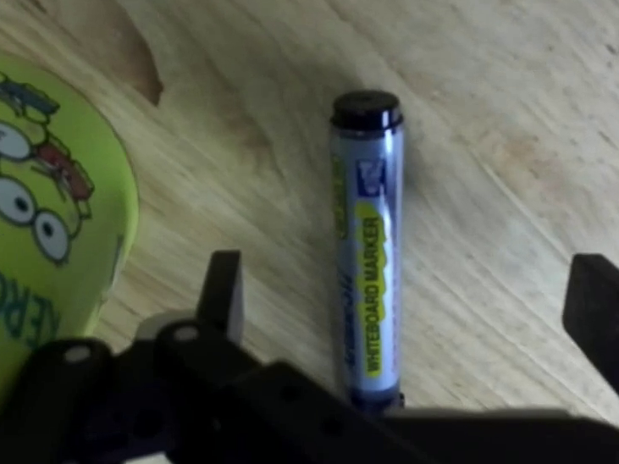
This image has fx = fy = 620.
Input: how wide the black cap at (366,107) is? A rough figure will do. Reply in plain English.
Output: About 16 millimetres, judging by the image.
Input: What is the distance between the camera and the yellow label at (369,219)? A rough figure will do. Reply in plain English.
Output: It's about 159 millimetres away.
